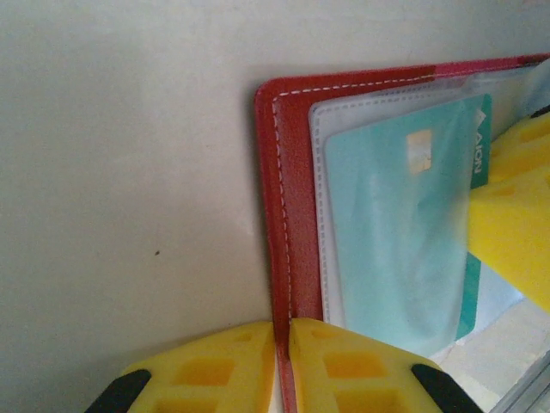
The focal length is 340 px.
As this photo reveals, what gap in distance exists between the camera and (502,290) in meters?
0.159

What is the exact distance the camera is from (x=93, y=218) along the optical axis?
0.195 ft

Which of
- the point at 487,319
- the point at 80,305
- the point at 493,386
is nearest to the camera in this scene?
the point at 80,305

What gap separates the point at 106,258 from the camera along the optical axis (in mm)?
62

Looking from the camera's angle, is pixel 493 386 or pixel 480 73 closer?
pixel 480 73

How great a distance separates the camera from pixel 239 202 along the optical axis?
74 mm

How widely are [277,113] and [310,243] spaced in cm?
3.3

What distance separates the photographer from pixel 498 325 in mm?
173

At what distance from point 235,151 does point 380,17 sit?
0.162ft

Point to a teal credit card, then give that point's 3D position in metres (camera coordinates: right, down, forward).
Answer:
(395, 241), at (0.036, 0.010, 0.100)

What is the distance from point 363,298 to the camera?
0.100 m

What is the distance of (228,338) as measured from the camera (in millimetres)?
76

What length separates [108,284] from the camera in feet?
0.209

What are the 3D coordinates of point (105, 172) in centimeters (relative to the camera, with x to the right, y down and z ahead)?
(-3.0, -0.6, 5.8)

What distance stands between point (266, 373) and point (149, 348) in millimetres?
27

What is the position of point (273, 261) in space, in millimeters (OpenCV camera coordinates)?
(0, 13, 81)

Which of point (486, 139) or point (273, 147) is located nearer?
point (273, 147)

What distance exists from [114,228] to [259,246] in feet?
0.104
